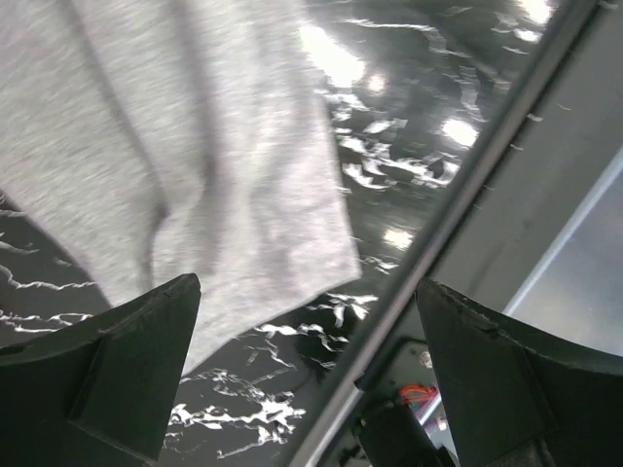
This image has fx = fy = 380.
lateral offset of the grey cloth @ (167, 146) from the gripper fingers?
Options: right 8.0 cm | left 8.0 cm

left 8.0 cm

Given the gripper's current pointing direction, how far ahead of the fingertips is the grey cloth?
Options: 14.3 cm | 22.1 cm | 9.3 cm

9.3 cm

